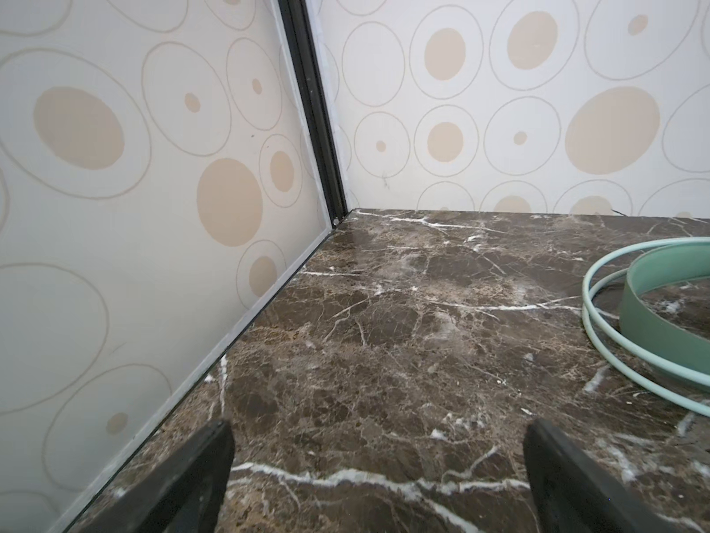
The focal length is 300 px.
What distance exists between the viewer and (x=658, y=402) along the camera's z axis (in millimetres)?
197

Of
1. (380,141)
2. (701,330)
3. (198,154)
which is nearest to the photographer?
(701,330)

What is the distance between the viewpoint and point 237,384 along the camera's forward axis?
0.29 m

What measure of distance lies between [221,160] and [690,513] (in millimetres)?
492

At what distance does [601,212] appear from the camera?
16.74 inches

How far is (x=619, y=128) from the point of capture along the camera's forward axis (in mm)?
373

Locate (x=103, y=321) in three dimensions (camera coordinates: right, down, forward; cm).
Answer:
(-22.6, 4.7, 28.9)

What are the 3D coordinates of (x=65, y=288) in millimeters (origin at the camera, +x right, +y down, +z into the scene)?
(-235, 17, 264)

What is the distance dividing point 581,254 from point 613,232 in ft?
0.24

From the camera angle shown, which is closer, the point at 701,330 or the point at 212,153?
the point at 701,330

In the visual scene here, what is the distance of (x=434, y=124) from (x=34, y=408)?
53.6cm

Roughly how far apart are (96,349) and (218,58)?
1.048ft

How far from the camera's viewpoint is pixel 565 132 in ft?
1.31

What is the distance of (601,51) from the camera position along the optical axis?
34.5 cm

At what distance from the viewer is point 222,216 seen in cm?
39.2

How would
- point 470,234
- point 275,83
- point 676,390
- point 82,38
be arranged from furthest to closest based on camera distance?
point 275,83 → point 470,234 → point 82,38 → point 676,390

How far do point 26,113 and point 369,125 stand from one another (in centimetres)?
40.1

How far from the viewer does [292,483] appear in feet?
0.70

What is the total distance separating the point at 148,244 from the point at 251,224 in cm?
13.8

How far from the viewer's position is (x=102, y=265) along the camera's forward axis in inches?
11.22

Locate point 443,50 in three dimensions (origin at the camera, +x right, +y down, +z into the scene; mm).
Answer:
(127, -285, 413)

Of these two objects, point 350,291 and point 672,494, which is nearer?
point 672,494

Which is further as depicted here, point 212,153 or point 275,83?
point 275,83
